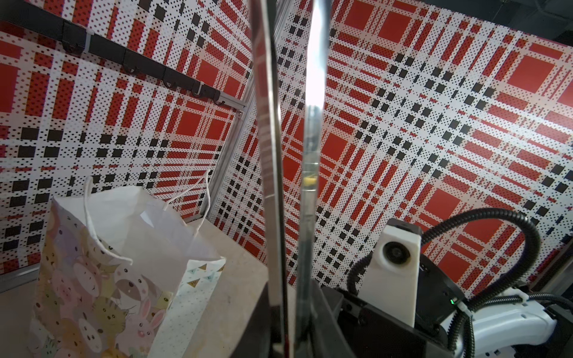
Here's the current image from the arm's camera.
<question>Depth reading at pixel <401, 247> in mm?</question>
<answer>174 mm</answer>
<question>depth of pixel <493, 136>
Answer in mm.</question>
<answer>552 mm</answer>
<question>Pick the farther one: pixel <157, 179> or pixel <213, 226>.</question>
<answer>pixel <213, 226></answer>
<question>From this vantage point, how far off is pixel <134, 125> in mm?</question>
<answer>481 mm</answer>
<question>From where this photo was taken, how far away is pixel <366, 19> in mm?</question>
<answer>629 mm</answer>
